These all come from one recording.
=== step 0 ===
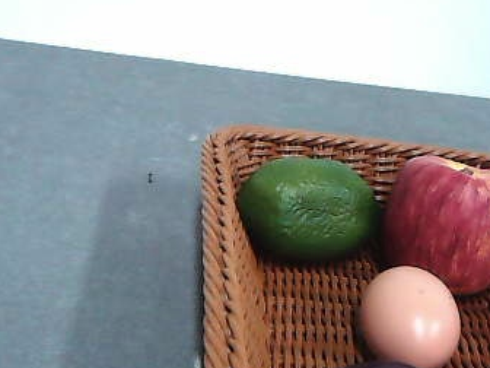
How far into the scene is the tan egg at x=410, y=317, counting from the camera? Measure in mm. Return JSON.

{"estimate_mm": 286}

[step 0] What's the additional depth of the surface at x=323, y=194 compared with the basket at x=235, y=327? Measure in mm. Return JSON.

{"estimate_mm": 122}

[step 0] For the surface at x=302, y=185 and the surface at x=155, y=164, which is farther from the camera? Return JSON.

{"estimate": "surface at x=155, y=164"}

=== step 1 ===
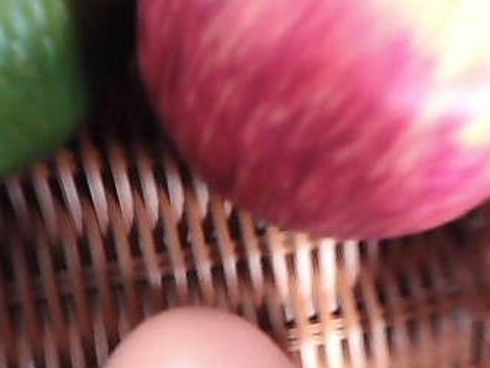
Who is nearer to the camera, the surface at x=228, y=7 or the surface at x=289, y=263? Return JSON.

{"estimate": "surface at x=228, y=7"}

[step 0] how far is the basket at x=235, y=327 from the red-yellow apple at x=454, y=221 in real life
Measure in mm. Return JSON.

{"estimate_mm": 154}

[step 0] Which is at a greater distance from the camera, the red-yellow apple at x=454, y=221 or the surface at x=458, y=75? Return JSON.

{"estimate": "surface at x=458, y=75"}

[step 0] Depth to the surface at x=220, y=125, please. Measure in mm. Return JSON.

{"estimate_mm": 570}

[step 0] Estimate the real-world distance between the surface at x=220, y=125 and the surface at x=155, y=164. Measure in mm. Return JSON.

{"estimate_mm": 103}

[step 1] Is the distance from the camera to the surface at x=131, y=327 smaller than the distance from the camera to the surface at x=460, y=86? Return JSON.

{"estimate": false}

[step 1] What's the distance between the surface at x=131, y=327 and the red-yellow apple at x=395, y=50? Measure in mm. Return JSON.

{"estimate_mm": 86}

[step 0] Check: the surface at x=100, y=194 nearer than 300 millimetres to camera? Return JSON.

{"estimate": false}

